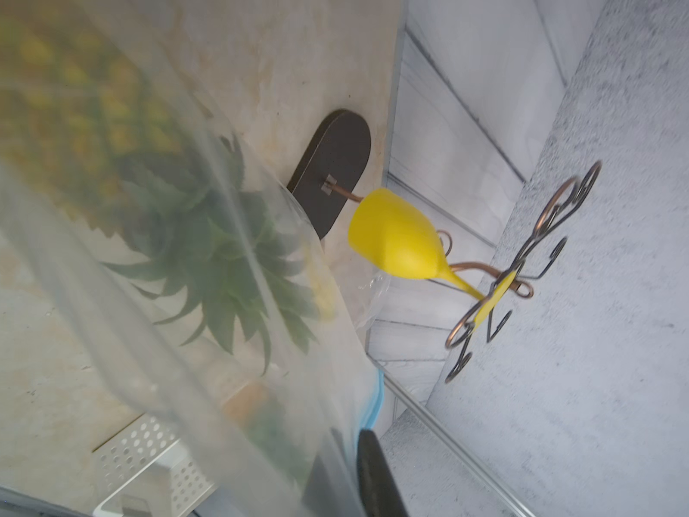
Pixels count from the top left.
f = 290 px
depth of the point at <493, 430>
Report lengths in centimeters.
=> 72.8 cm
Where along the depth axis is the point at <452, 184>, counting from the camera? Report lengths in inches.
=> 20.0 in
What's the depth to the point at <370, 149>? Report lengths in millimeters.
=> 534 mm
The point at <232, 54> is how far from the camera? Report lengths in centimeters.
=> 31.7 cm
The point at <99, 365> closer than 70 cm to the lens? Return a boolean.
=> true
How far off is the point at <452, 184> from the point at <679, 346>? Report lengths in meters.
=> 0.372 m
